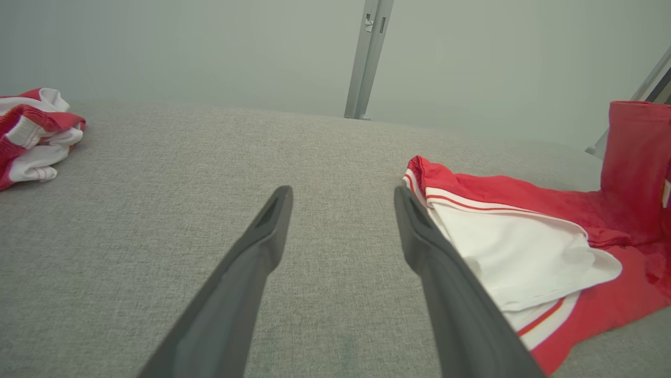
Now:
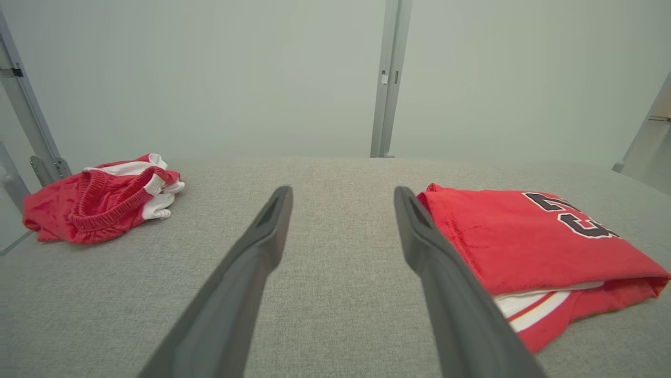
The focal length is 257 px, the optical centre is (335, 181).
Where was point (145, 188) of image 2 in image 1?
[9, 136]
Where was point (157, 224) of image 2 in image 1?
[33, 189]
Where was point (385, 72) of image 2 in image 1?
[369, 16]
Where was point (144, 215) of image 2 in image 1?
[12, 175]
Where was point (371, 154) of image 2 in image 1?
[345, 113]
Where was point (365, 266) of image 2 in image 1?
[319, 265]
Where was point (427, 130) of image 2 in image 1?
[409, 93]
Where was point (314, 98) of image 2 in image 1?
[283, 40]
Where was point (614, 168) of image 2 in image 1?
[587, 151]
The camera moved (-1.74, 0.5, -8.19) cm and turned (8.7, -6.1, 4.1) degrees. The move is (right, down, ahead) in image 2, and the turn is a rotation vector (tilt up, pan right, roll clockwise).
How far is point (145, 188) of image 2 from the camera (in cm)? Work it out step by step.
In image 1: (9, 136)
Lens distortion: too large to triangulate
Depth ≈ 29.8 cm
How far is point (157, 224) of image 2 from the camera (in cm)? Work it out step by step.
In image 1: (33, 189)
Lens distortion: too large to triangulate
Depth ≈ 31.0 cm
